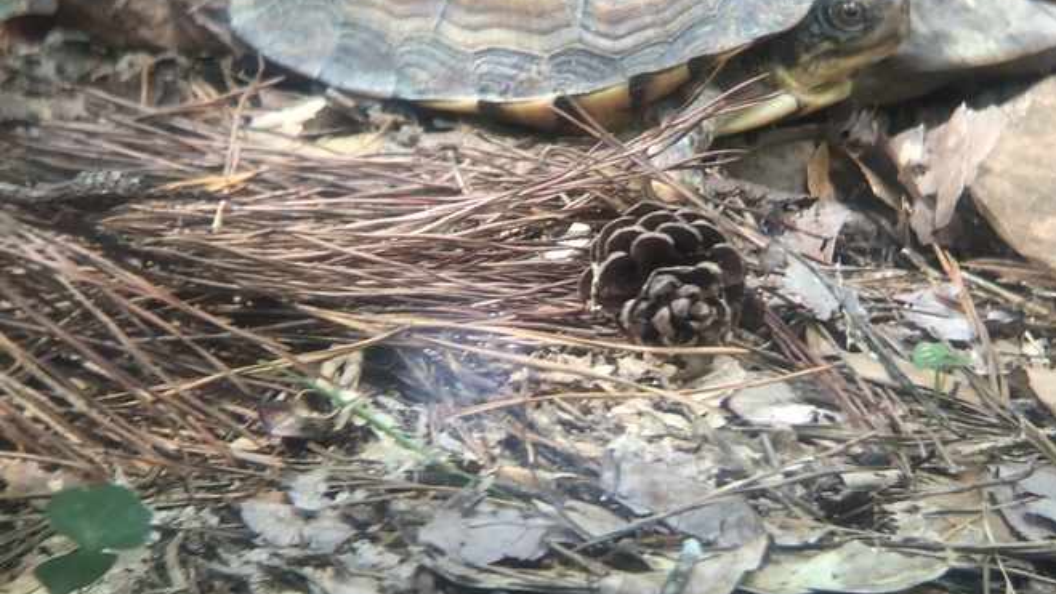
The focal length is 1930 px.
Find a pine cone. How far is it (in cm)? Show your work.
Location: (667, 276)
Opposite edges: (595, 248), (742, 308)
Size in the image = √((742 - 595)² + (308 - 248)²) = 159 px
Actual size ≈ 3.0 cm
Depth = focal length × actual size / size in the image = 1930 × 3.0 / 159 = 36.4 cm
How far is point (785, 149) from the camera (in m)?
0.410
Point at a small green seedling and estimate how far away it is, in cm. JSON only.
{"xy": [92, 549], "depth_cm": 31.4}
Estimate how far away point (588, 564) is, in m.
0.321
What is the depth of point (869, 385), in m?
0.357
